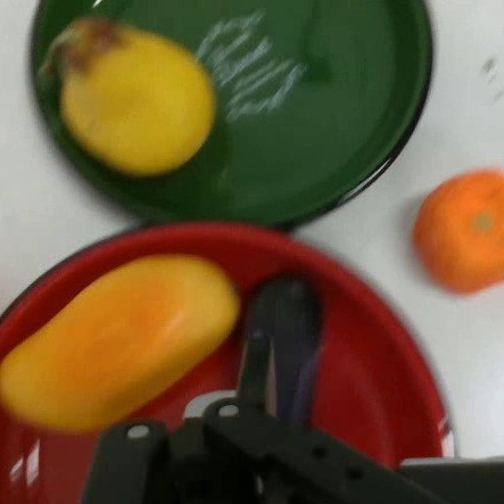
Along its longest axis, the yellow-orange mango measures 11.1 centimetres.
To fit around the yellow-orange mango, the fingers should spread 5.9 centimetres.
Looking through the camera, the green plate located at column 323, row 79 is about 38.1 centimetres away.
